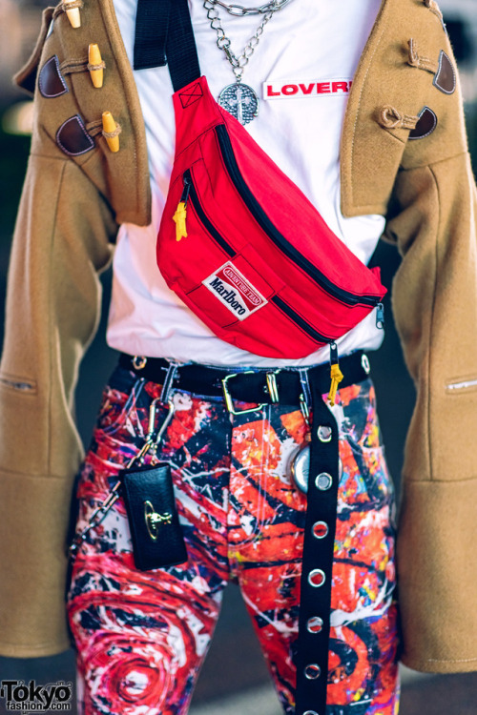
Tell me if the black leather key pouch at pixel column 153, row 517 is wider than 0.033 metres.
yes
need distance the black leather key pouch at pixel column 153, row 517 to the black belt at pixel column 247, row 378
Roughly 0.19 metres in a straight line.
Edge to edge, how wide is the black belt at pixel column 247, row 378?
Something like 0.04 metres.
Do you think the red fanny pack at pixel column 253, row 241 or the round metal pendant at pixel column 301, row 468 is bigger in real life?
The red fanny pack is the larger one.
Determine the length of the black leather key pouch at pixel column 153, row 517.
I'd say 0.12 metres.
